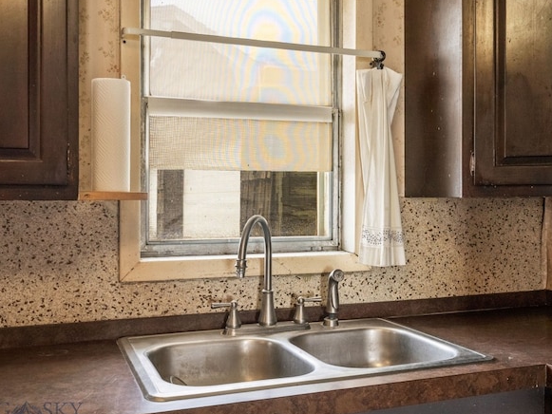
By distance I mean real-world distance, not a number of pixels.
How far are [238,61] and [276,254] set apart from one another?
0.66 m

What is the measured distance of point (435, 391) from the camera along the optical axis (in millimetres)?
1333

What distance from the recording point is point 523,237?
223 centimetres

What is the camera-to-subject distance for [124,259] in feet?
5.52

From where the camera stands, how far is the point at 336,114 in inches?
80.8

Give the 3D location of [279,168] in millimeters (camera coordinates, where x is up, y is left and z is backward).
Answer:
(131, -13, -1944)

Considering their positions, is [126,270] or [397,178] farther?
[397,178]

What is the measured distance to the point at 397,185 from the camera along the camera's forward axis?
1966 mm

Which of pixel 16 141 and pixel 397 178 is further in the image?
pixel 397 178

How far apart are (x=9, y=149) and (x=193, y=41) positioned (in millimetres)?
777

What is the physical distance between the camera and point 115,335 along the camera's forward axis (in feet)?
5.50

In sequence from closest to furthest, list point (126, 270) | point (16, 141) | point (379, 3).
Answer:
1. point (16, 141)
2. point (126, 270)
3. point (379, 3)

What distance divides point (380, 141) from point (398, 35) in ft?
1.32

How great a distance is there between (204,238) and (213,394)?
2.55 feet

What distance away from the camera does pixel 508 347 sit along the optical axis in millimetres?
1609

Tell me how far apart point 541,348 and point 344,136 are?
0.93m

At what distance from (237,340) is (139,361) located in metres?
0.34

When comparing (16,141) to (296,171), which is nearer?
(16,141)

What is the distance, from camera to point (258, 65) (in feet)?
6.35

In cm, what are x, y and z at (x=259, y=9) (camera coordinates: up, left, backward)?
(68, 6, -196)

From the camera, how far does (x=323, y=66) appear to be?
2.03 meters

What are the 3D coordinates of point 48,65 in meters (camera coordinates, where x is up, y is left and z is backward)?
(0.32, 0.52, -1.30)

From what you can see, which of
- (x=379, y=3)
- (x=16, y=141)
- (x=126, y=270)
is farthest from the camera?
(x=379, y=3)
